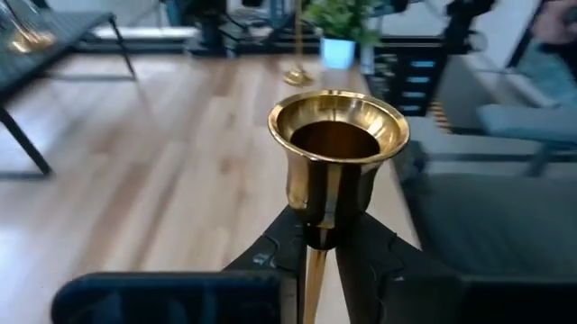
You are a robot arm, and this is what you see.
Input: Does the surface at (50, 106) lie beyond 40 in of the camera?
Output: Nope
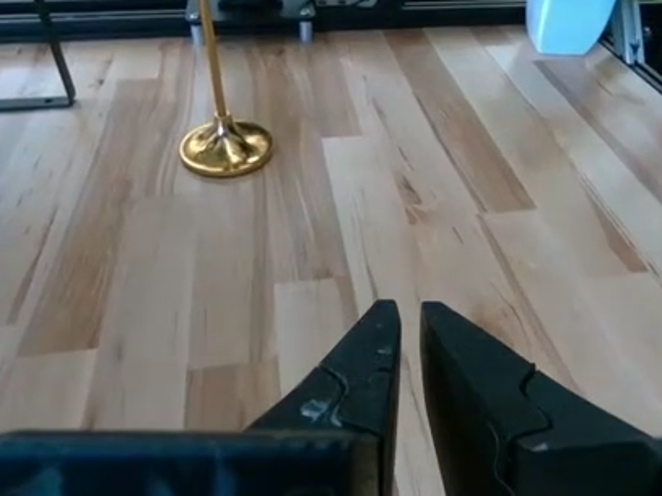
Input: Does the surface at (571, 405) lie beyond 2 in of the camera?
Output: Yep
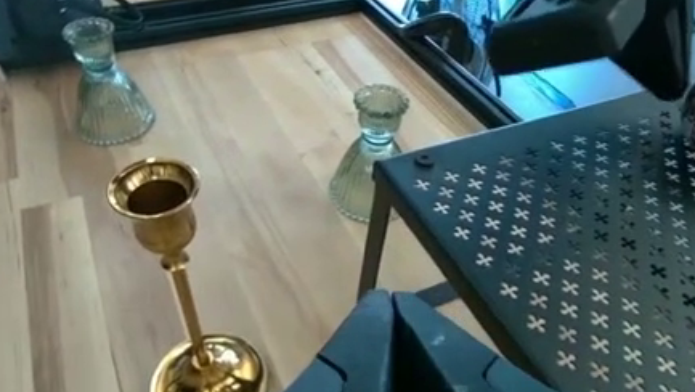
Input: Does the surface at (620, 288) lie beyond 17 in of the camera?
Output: Nope
